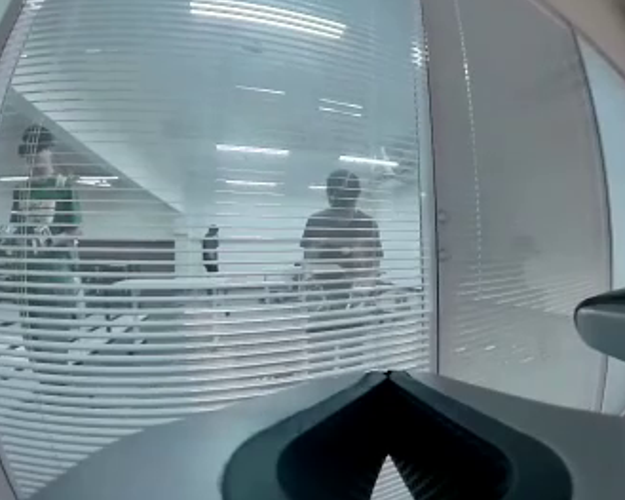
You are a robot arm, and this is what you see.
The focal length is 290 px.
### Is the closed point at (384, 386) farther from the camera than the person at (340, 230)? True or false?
false

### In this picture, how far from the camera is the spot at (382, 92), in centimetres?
About 61.2 centimetres.

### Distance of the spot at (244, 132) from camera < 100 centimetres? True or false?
true

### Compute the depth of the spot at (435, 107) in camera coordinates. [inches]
The depth is 25.2 inches.

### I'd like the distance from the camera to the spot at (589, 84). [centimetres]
The spot at (589, 84) sits about 86.5 centimetres away.

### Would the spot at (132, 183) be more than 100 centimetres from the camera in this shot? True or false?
false

